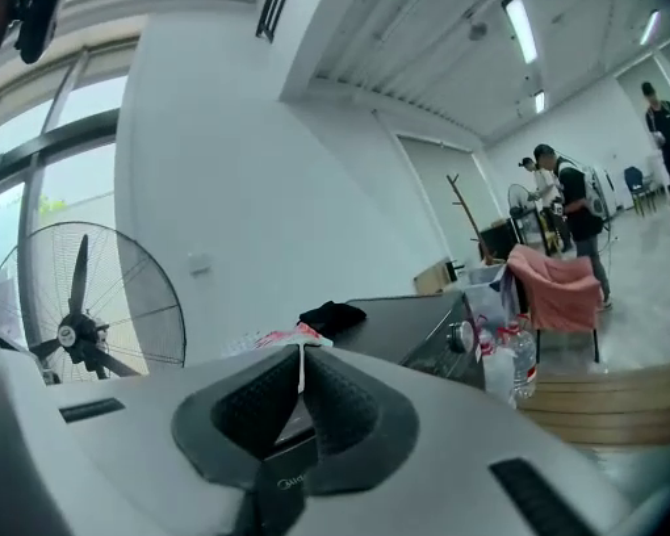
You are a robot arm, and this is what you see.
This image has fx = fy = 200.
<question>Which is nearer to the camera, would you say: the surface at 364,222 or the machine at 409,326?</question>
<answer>machine at 409,326</answer>
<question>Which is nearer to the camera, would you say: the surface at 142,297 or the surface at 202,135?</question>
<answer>surface at 142,297</answer>
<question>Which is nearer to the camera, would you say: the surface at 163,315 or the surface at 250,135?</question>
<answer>surface at 163,315</answer>
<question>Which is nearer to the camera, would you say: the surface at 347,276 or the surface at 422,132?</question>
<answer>surface at 347,276</answer>
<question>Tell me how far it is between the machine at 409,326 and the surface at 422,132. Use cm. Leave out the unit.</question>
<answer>313.8</answer>
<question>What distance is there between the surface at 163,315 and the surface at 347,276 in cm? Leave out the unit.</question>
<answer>95.6</answer>
